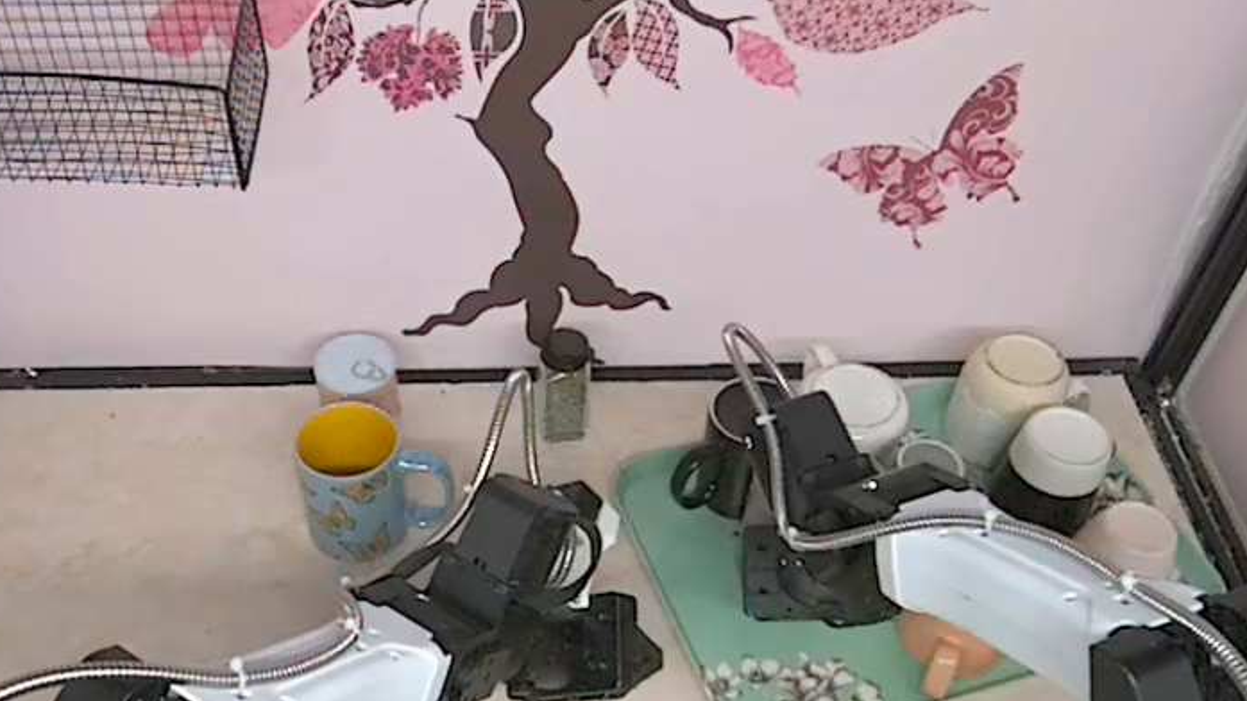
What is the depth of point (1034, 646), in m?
0.625
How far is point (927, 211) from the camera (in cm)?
117.8
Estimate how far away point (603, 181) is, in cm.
114.0
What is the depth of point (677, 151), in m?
1.109
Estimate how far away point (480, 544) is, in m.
0.765
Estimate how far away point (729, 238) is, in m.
1.191
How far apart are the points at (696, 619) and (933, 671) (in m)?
0.184
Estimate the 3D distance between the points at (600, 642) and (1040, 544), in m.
0.291
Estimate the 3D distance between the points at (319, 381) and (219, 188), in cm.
28.2
